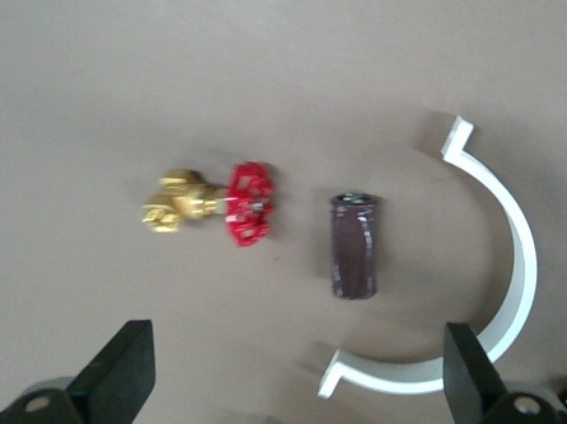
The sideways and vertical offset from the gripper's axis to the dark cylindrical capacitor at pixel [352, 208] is 0.02 m to the right and 0.02 m up.
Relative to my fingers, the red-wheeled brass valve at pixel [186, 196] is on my left.
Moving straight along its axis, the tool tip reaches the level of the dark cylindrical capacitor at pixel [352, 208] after 0.14 m.
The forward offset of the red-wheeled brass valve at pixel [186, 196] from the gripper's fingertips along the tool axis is 0.14 m.
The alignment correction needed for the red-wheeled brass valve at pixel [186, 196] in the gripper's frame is 0.08 m to the left and 0.03 m up.
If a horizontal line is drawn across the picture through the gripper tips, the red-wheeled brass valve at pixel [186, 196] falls above it.
